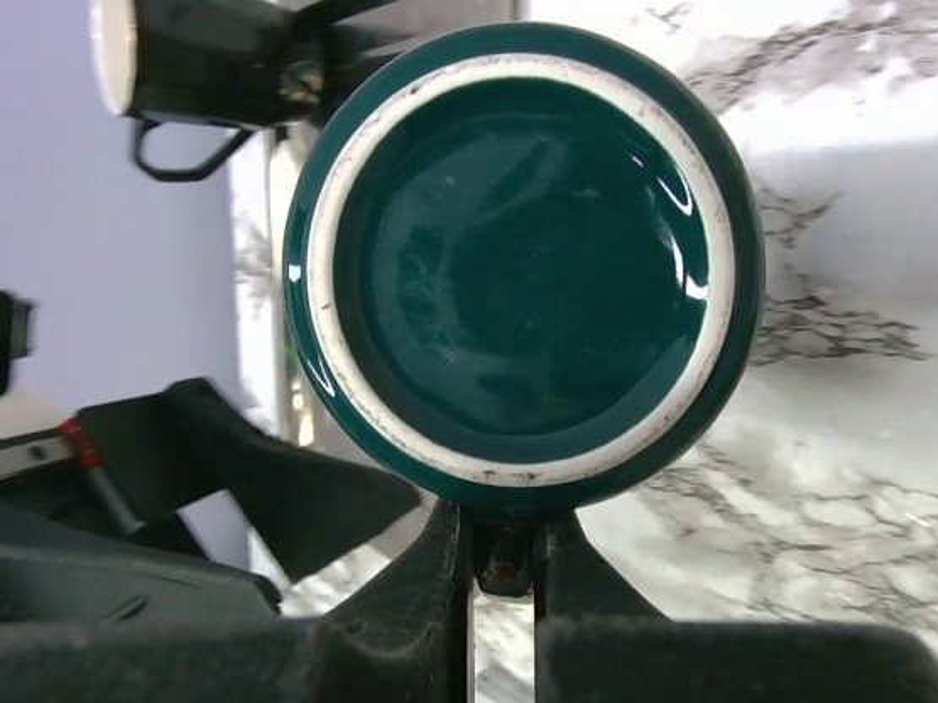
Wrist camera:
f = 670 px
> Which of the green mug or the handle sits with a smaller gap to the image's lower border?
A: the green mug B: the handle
A
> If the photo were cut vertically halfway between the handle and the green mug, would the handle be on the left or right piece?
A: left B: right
A
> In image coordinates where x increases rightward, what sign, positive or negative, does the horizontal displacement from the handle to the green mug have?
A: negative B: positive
B
